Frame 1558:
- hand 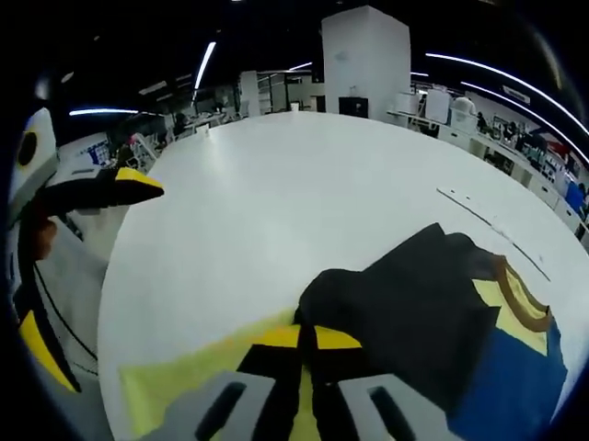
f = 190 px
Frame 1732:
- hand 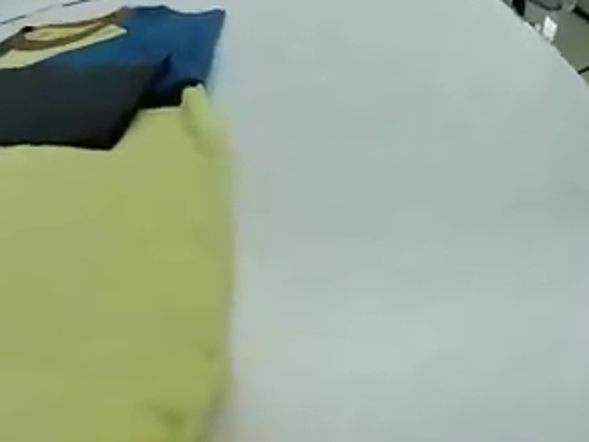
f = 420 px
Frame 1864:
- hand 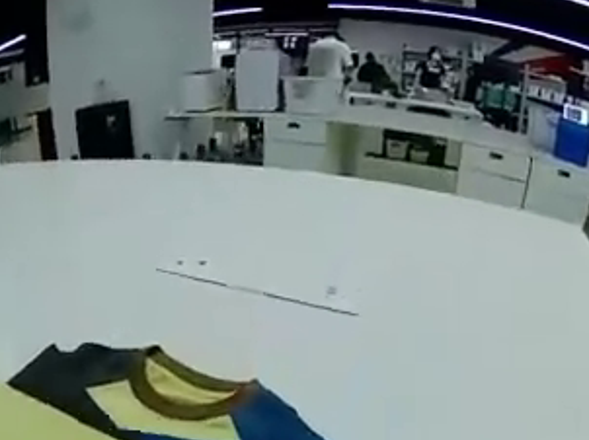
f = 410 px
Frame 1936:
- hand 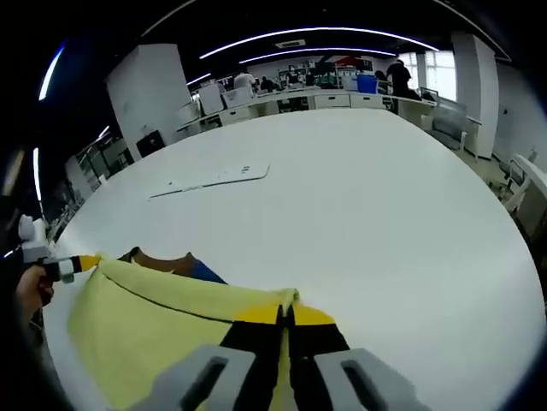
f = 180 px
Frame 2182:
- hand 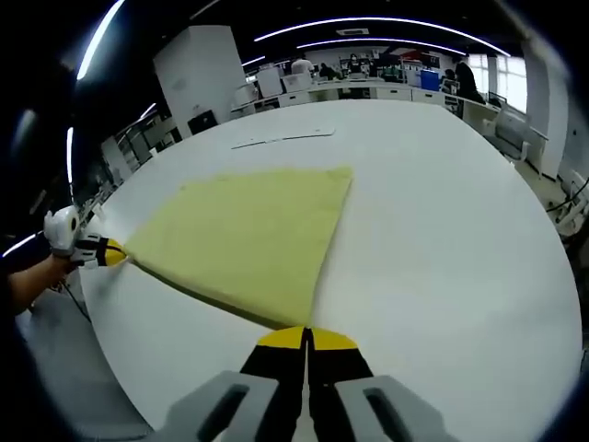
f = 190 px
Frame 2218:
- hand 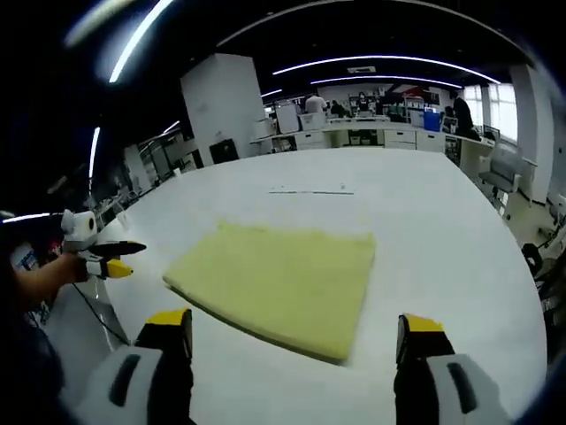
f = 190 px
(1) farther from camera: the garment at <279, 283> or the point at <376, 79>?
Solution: the point at <376, 79>
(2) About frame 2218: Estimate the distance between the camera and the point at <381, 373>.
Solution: about 0.14 m
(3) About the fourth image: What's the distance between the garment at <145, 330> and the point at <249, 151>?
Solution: about 0.39 m
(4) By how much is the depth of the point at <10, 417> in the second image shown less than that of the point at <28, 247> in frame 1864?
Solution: 0.54 m
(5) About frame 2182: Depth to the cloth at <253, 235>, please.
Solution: about 0.20 m
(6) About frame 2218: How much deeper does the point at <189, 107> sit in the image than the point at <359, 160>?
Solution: about 1.67 m
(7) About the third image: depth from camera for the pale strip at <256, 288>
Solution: about 0.54 m
